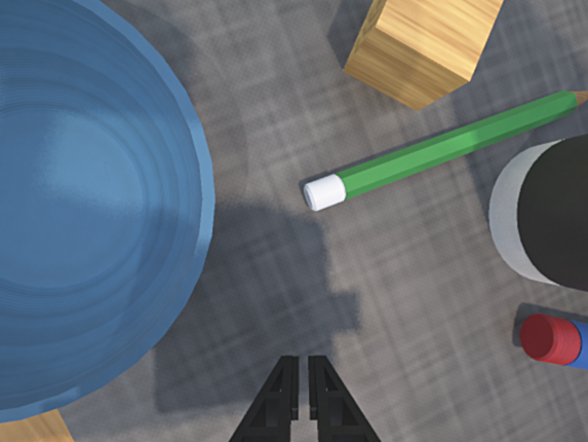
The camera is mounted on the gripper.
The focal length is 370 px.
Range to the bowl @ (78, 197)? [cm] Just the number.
11.9
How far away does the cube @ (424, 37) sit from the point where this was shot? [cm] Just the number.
10.6
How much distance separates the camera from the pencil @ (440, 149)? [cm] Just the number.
13.2
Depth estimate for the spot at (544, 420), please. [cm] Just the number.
15.2
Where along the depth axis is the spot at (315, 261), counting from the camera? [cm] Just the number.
13.5
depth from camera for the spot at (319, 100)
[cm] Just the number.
13.5
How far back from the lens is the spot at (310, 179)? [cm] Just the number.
13.5
